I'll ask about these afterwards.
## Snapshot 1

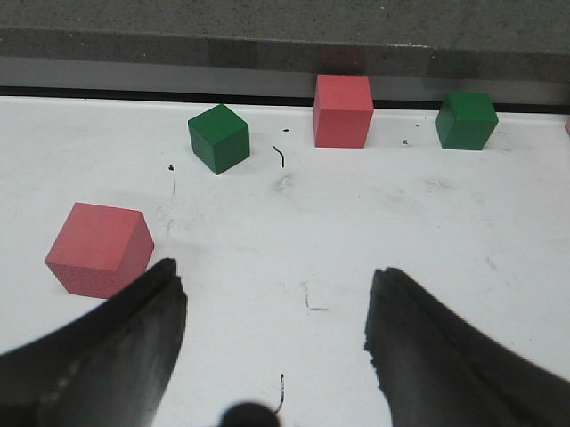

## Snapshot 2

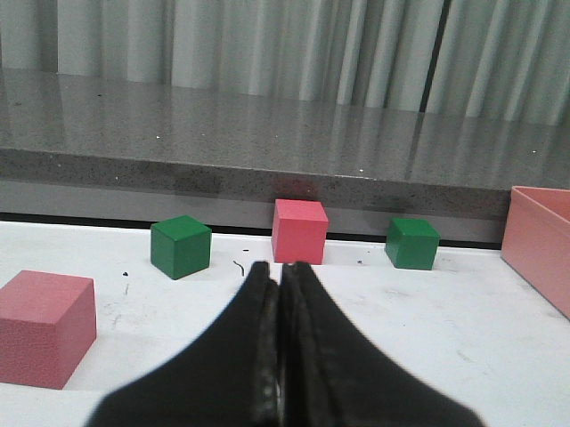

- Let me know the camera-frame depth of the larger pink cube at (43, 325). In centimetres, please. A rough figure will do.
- 30 cm
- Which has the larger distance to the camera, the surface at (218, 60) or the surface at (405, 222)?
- The surface at (218, 60)
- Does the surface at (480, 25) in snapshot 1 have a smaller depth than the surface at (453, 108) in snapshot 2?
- Yes
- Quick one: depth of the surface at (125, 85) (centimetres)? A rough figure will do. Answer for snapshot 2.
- 103 cm
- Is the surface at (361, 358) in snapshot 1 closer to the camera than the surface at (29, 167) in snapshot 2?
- Yes
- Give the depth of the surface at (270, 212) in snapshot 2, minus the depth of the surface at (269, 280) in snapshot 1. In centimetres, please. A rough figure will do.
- 18 cm
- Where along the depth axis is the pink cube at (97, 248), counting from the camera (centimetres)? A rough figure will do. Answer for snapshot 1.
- 35 cm
